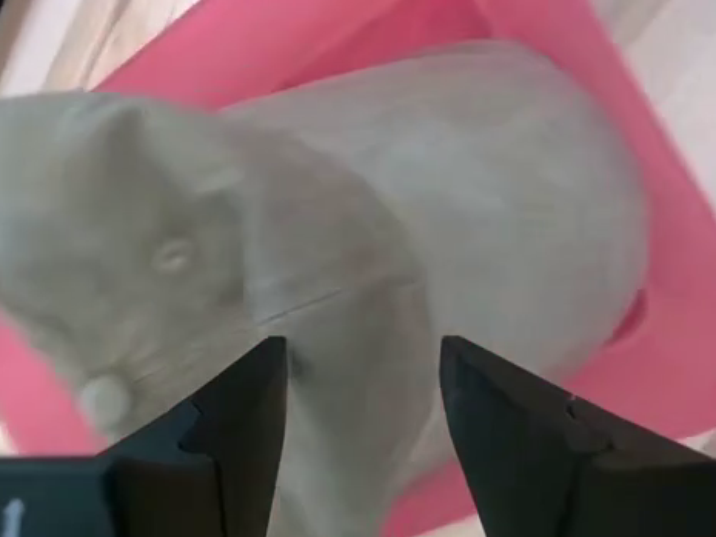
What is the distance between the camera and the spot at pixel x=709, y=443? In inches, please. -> 8.3 in
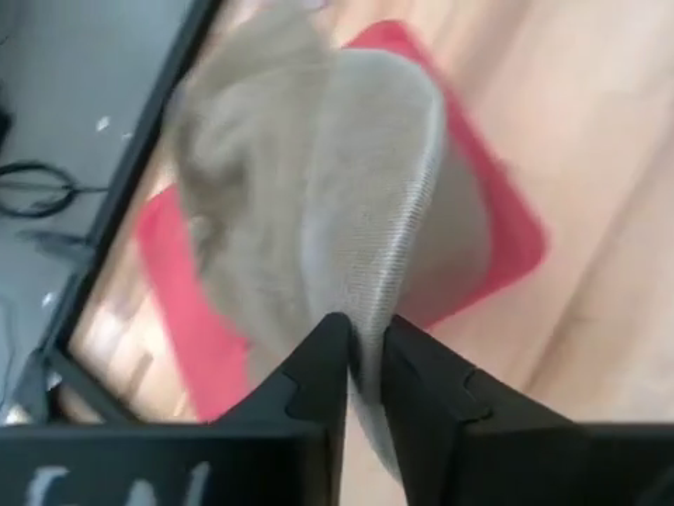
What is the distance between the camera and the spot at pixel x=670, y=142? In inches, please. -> 11.5 in
